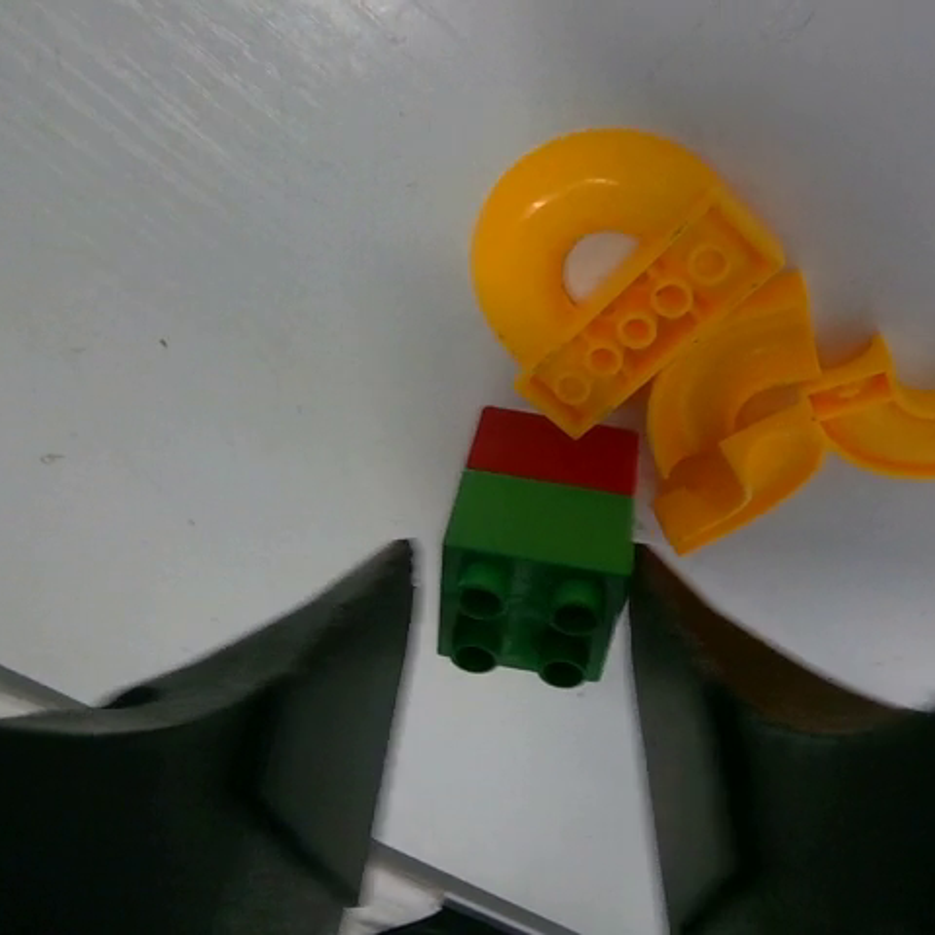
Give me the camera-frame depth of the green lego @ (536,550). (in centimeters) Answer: 13 cm
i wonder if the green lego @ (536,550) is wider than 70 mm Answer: no
